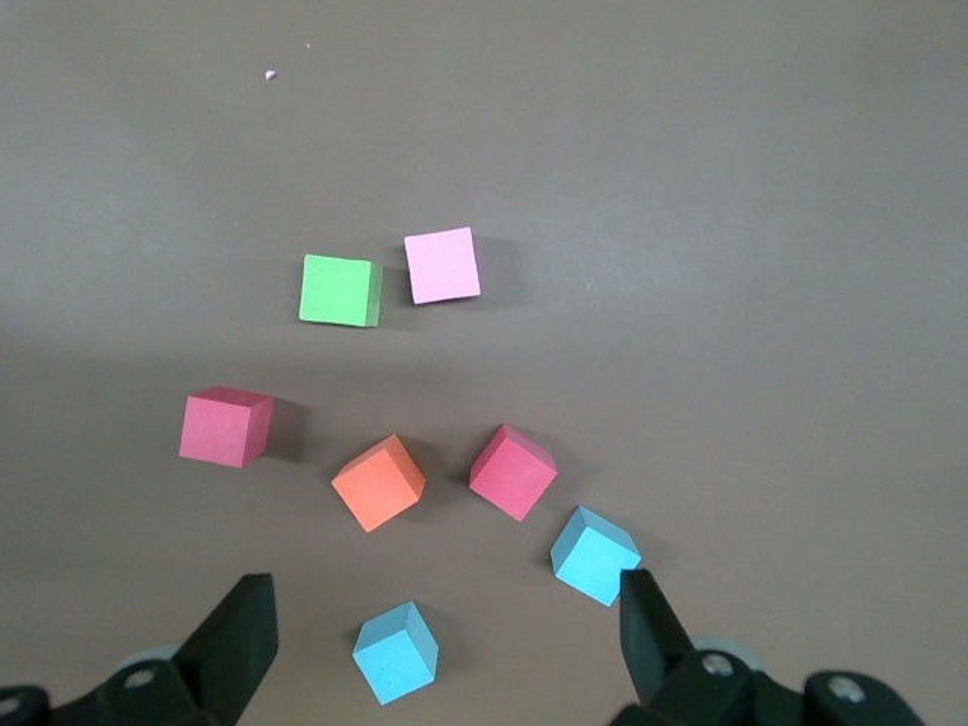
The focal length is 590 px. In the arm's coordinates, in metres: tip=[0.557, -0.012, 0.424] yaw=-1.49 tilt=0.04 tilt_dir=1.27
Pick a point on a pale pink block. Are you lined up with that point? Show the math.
Pale pink block: pixel (442, 260)
Where the gripper would land: (488, 381)
Error right in the picture ≈ -0.037 m
Error up in the picture ≈ 0.115 m
Picture right, in the arm's axes = (cos(yaw), sin(yaw)) = (cos(-1.49), sin(-1.49)) = (0.081, -0.997)
Picture up, in the arm's axes = (-sin(yaw), cos(yaw)) = (0.997, 0.081)
Move = error right × picture right + error up × picture up = -0.037 × (0.081, -0.997) + 0.115 × (0.997, 0.081) = (0.112, 0.046) m
Target = tip + move = (0.557, -0.012) + (0.112, 0.046) = (0.669, 0.034) m
Distance to move = √(0.112² + 0.046²) = 0.121 m
Lined up (within 0.02 m)? 0.121 ≥ 0.02, so no
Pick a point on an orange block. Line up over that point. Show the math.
Orange block: pixel (381, 483)
Where the gripper would land: (488, 381)
Error right in the picture ≈ -0.098 m
Error up in the picture ≈ -0.086 m
Picture right, in the arm's axes = (cos(yaw), sin(yaw)) = (cos(-1.49), sin(-1.49)) = (0.081, -0.997)
Picture up, in the arm's axes = (-sin(yaw), cos(yaw)) = (0.997, 0.081)
Move = error right × picture right + error up × picture up = -0.098 × (0.081, -0.997) + (-0.086) × (0.997, 0.081) = (-0.094, 0.091) m
Target = tip + move = (0.557, -0.012) + (-0.094, 0.091) = (0.463, 0.079) m
Distance to move = √((-0.094)² + 0.091²) = 0.131 m
Lined up already (within 0.02 m)? 0.131 ≥ 0.02, so no
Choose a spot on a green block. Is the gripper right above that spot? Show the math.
Green block: pixel (341, 288)
Where the gripper would land: (488, 381)
Error right in the picture ≈ -0.127 m
Error up in the picture ≈ 0.093 m
Picture right, in the arm's axes = (cos(yaw), sin(yaw)) = (cos(-1.49), sin(-1.49)) = (0.081, -0.997)
Picture up, in the arm's axes = (-sin(yaw), cos(yaw)) = (0.997, 0.081)
Move = error right × picture right + error up × picture up = -0.127 × (0.081, -0.997) + 0.093 × (0.997, 0.081) = (0.082, 0.134) m
Target = tip + move = (0.557, -0.012) + (0.082, 0.134) = (0.639, 0.122) m
Distance to move = √(0.082² + 0.134²) = 0.157 m
Lined up (within 0.02 m)? 0.157 ≥ 0.02, so no
